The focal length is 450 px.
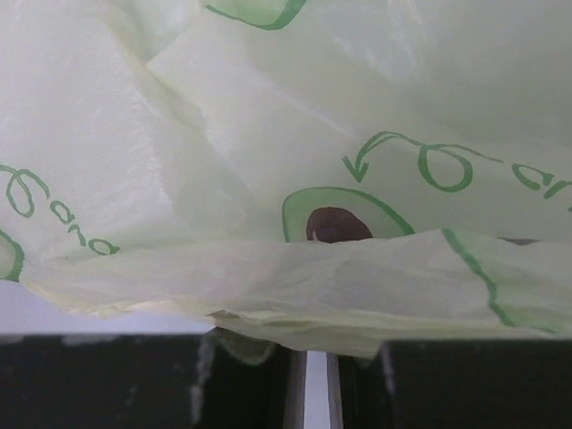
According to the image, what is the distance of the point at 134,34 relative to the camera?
0.140 metres

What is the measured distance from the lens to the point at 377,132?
0.120 meters

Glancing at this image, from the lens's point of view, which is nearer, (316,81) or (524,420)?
(524,420)

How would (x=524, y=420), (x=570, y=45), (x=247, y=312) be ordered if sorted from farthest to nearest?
(x=570, y=45) → (x=247, y=312) → (x=524, y=420)

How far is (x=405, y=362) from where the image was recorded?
3.6 centimetres

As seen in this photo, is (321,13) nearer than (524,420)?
No

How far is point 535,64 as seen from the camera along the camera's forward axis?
0.120m

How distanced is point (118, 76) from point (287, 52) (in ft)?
0.182

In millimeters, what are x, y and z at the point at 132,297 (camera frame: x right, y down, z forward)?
(-52, 28, 153)

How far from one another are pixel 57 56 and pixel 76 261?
0.072m

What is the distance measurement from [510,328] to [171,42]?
126mm

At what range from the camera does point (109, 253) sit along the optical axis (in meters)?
0.161

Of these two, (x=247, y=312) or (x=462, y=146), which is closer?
(x=247, y=312)

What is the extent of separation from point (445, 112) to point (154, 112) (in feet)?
0.294

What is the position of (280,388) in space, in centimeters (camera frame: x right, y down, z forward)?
(-0.1, 3.1, 7.9)

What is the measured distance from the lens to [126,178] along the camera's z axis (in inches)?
5.94

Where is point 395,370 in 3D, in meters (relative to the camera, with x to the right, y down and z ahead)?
(0.009, 0.013, 0.037)

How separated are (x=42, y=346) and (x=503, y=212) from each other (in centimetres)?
11.4

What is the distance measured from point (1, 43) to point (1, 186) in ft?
0.168

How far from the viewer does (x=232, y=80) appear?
0.447ft

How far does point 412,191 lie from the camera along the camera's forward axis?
121 millimetres

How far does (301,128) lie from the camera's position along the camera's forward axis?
0.421 ft

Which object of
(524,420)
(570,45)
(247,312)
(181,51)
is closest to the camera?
(524,420)
